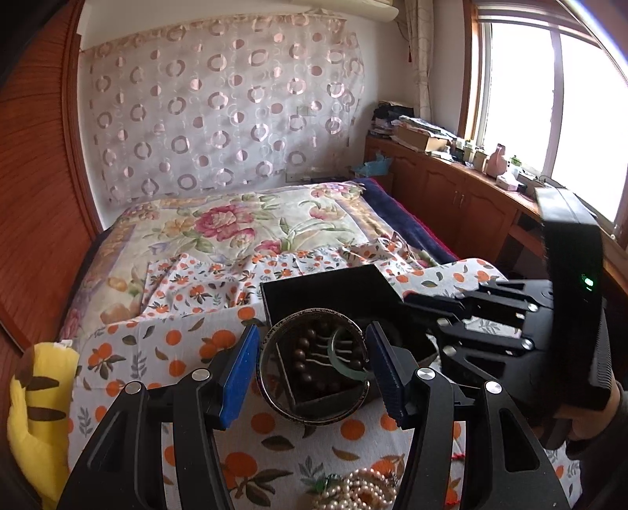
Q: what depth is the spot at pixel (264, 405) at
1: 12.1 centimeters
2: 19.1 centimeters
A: 2
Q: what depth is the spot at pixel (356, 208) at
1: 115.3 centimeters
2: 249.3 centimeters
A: 1
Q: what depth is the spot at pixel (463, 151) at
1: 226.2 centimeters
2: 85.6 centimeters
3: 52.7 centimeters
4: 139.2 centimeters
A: 4
